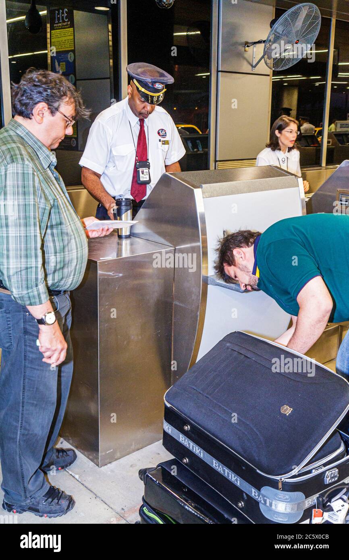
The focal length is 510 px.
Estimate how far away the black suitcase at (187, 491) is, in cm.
147.5
